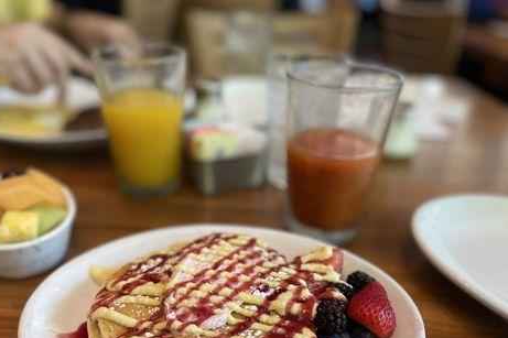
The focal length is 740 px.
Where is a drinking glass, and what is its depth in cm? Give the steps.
Position in the image: (334, 143)
Endpoints: (321, 238), (349, 62)
Size in pixels = sqrt((349 - 321)^2 + (238 - 62)^2) = 178 px
Actual size ≈ 14.2 cm
Distance = focal length * actual size / size in pixels = 740 * 14.2 / 178 = 59.0 cm
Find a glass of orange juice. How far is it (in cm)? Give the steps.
Position in the image: (143, 115)
Endpoints: (142, 46), (151, 196)
Size in pixels = sqrt((151 - 142)^2 + (196 - 46)^2) = 150 px
Actual size ≈ 13.4 cm
Distance = focal length * actual size / size in pixels = 740 * 13.4 / 150 = 66.1 cm
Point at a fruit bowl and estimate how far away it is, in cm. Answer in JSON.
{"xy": [19, 251], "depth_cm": 53.4}
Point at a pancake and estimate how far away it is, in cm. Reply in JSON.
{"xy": [212, 319], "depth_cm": 46.2}
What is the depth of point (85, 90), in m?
0.903
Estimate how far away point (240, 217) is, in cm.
63.8
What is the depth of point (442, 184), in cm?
70.4
